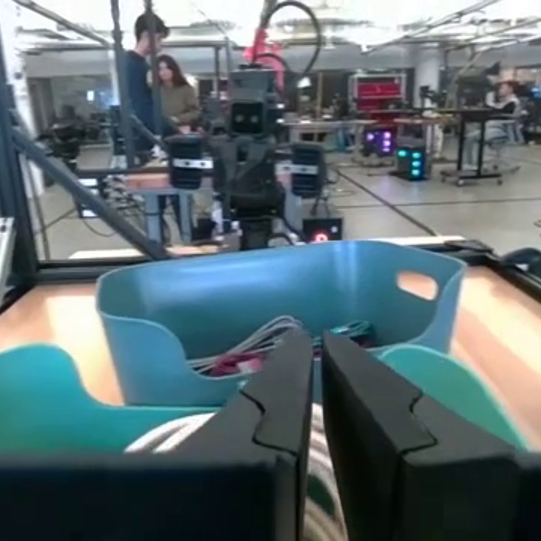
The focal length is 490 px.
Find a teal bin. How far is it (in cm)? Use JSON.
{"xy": [182, 307], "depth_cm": 46.6}
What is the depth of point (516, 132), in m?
5.090
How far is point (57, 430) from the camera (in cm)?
29.4
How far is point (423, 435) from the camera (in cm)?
6.2
